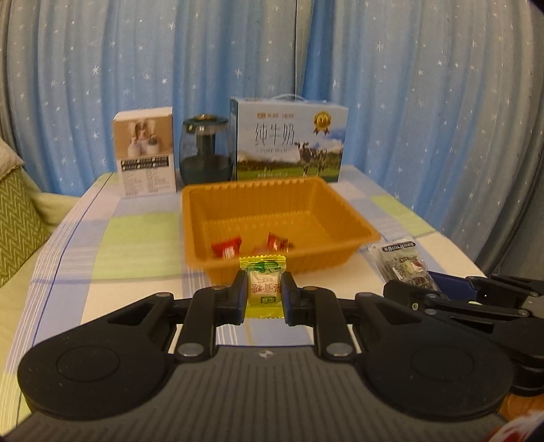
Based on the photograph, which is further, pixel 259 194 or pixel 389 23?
pixel 389 23

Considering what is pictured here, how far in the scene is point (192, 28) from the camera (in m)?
0.62

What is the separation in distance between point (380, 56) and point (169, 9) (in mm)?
707

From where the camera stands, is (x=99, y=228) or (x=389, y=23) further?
(x=389, y=23)

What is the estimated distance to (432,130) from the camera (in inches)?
28.91

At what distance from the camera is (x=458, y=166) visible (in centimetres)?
85.2

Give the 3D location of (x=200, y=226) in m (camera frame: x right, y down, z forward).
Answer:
(-0.111, 0.020, 0.423)

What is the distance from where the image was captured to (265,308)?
134 millimetres

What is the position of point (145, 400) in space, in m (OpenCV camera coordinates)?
(-0.026, 0.039, 0.039)

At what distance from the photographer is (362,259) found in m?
0.41

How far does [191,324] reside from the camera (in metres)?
0.07

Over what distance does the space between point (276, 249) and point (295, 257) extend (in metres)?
0.07

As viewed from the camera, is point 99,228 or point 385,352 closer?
point 385,352

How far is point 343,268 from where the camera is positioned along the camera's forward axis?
0.38 meters

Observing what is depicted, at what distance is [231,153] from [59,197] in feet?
2.89

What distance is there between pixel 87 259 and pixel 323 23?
0.87 m

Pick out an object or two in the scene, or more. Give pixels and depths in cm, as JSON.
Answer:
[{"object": "orange tray", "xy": [340, 218], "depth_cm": 42.7}, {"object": "yellow-green candy", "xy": [264, 286], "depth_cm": 13.7}]

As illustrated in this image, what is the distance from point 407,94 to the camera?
2.295ft
